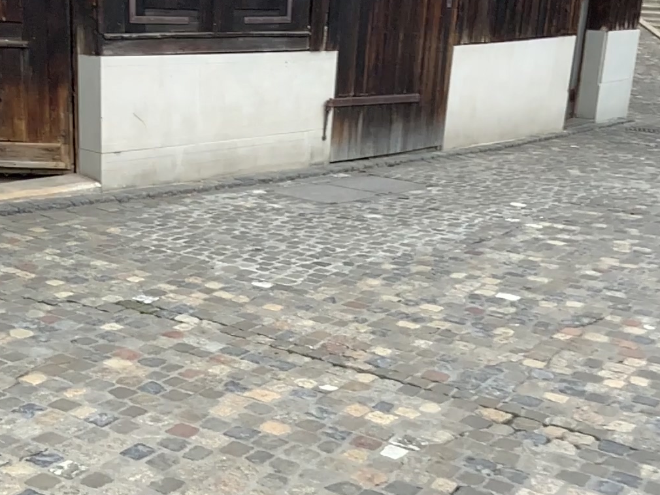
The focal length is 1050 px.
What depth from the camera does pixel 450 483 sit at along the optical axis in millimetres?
2997

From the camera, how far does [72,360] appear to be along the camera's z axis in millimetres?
3710

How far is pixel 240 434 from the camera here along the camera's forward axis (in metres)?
3.22

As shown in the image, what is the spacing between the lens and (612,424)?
351 cm

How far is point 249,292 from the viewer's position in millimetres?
4727

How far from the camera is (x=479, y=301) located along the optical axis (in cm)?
483

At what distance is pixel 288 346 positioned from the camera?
4051 mm

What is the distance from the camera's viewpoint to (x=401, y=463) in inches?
122
